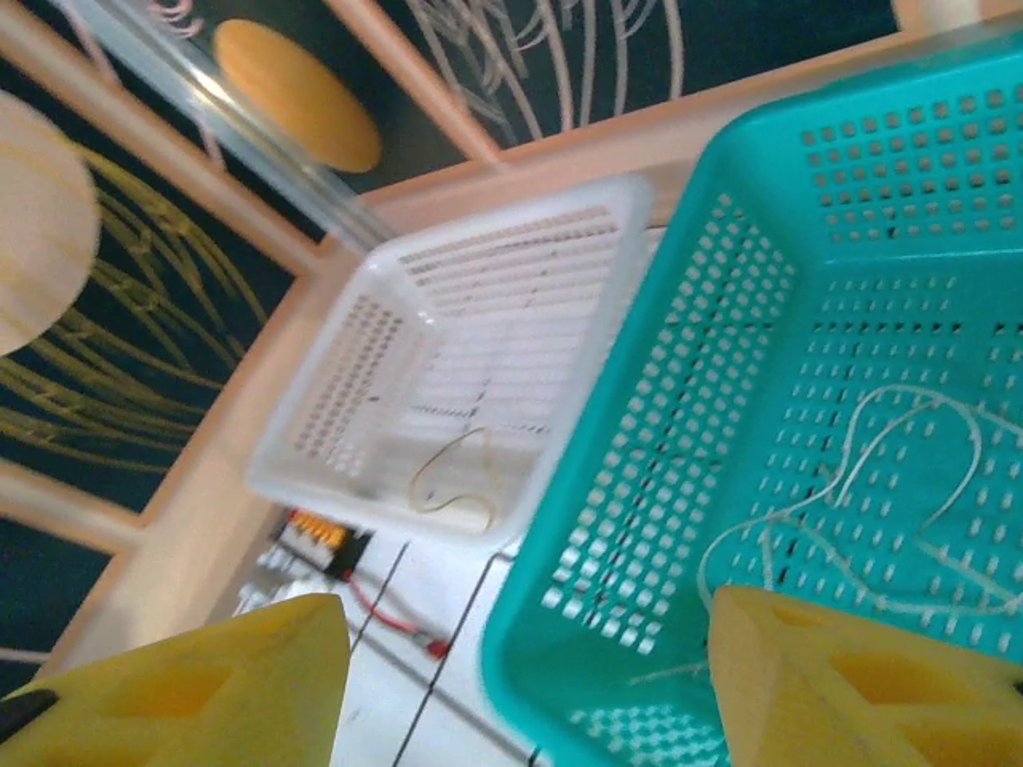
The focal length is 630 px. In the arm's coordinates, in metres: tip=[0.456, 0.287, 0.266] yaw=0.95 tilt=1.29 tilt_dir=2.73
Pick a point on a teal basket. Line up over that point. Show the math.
Teal basket: pixel (816, 368)
Spot straight below the gripper: below the picture
Offset right in the picture ≈ 0.040 m
Offset up in the picture ≈ 0.223 m
Picture right, in the arm's axes = (cos(yaw), sin(yaw)) = (cos(0.95), sin(0.95)) = (0.582, 0.813)
Picture up, in the arm's axes = (-sin(yaw), cos(yaw)) = (-0.813, 0.582)
Move = offset right · picture right + offset up · picture up = 0.040 · (0.582, 0.813) + 0.223 · (-0.813, 0.582) = (-0.158, 0.162) m
Target = tip + move = (0.456, 0.287) + (-0.158, 0.162) = (0.298, 0.449) m
Length of the move = √((-0.158)² + 0.162²) = 0.226 m
Lined up before moving (within 0.02 m)? 0.226 ≥ 0.02, so no
